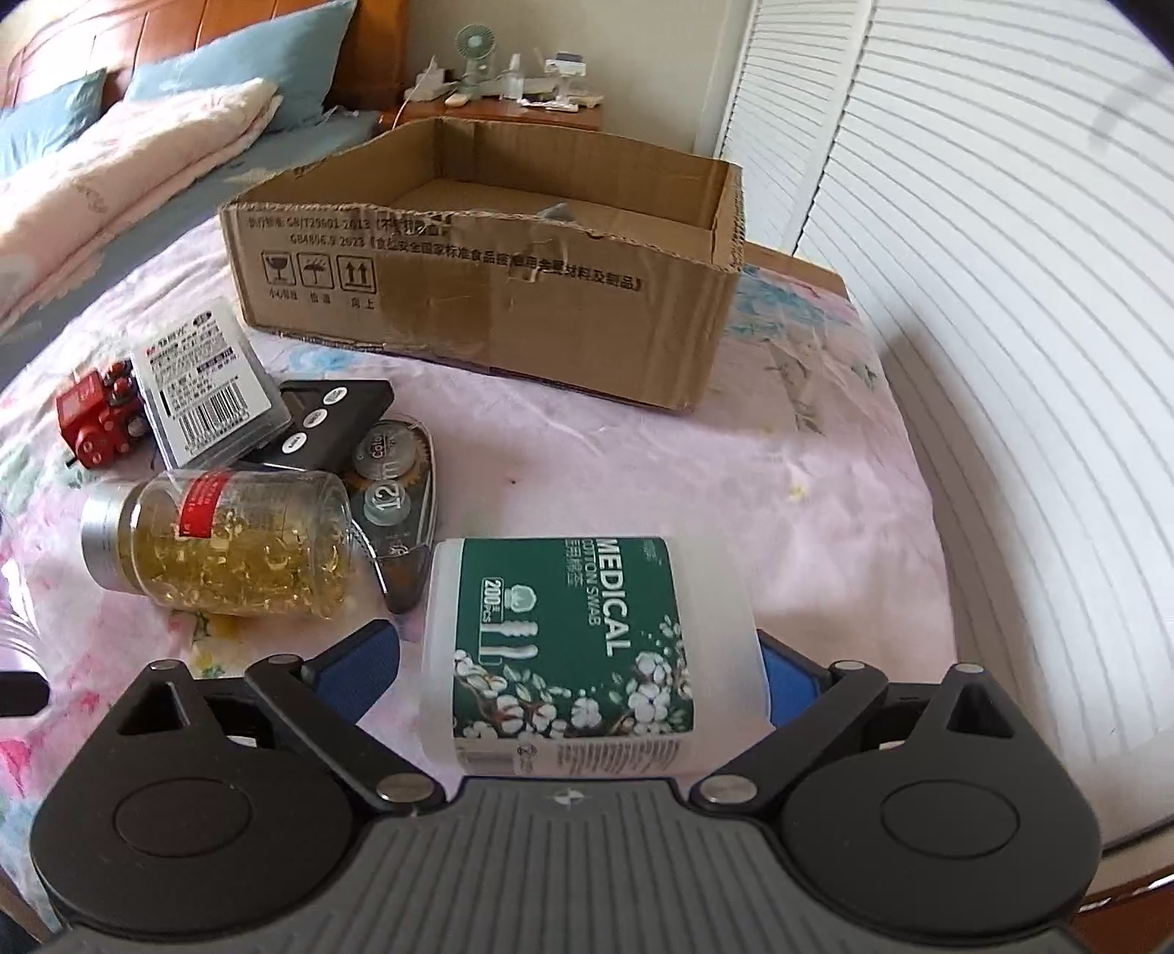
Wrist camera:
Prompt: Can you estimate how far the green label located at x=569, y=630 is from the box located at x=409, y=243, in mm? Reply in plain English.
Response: The box located at x=409, y=243 and the green label located at x=569, y=630 sit about 173 millimeters from each other.

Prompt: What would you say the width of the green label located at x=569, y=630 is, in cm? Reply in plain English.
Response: The physical width of the green label located at x=569, y=630 comes out to 5.4 centimeters.

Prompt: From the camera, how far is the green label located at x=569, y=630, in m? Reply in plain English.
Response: From the viewpoint of this photo, the green label located at x=569, y=630 is 0.127 meters away.

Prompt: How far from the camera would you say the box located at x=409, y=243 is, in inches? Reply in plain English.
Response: The depth of the box located at x=409, y=243 is 8.1 inches.

